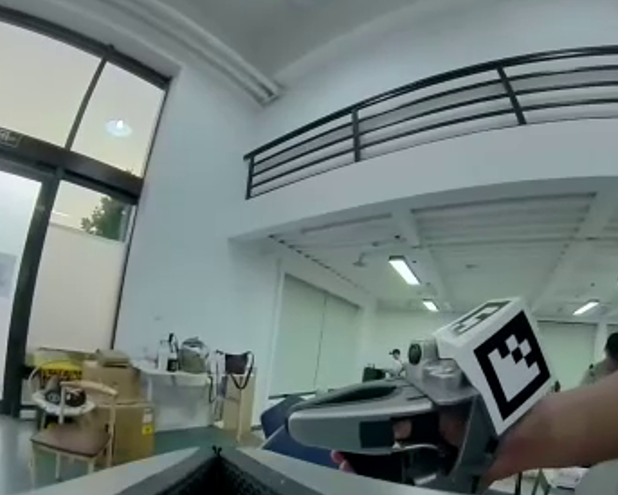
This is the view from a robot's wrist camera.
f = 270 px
How far is the surface at [74, 449] from me, looking through this camera? No need to be exact. Tell me briefly.
0.8 m from the camera.
Camera distance of the surface at [289, 319]? No need to be exact. Tell me briefly.
About 5.1 m from the camera.
Range to the surface at [265, 400]? No need to be exact. Tell me briefly.
Maybe 4.2 m.
How far is the surface at [271, 274] from where the picture was taken? No need to be exact. Tell me briefly.
Approximately 4.7 m.
